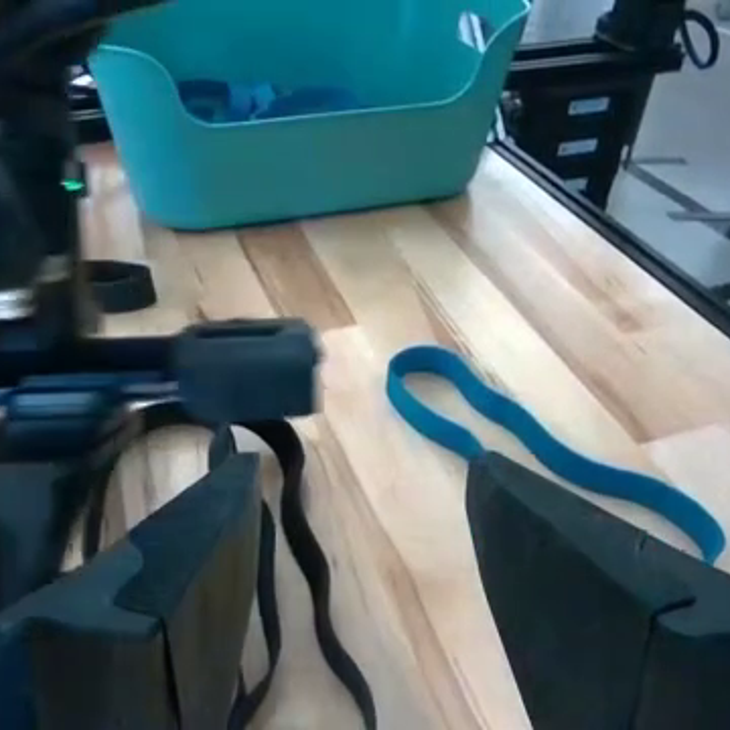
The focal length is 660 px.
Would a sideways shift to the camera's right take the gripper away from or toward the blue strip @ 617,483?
Toward
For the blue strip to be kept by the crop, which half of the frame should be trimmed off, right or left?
Left
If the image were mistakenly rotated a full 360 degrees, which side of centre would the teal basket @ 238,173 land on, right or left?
Left
